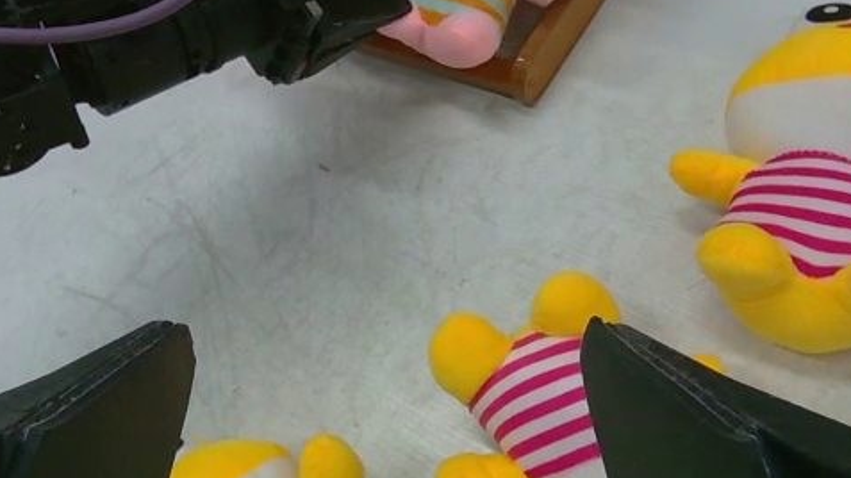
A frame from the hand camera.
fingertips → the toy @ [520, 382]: 0.191 meters.
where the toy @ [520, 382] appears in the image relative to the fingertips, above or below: Below.
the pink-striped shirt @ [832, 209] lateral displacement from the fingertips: Right by 0.205 meters.
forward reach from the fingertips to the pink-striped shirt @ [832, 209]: 0.132 meters.
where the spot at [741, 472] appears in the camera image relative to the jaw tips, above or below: Below.
